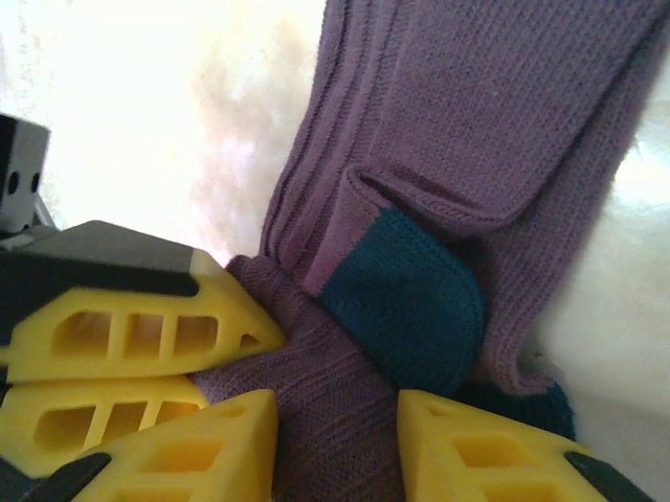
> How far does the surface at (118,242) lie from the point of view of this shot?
~4.1 in
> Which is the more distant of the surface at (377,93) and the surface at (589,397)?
the surface at (377,93)
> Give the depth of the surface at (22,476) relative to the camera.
~3.4 in
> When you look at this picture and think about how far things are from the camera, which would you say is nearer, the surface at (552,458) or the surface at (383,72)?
the surface at (552,458)
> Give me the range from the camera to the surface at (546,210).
~3.2 in
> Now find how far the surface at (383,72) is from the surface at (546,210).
~2.1 in
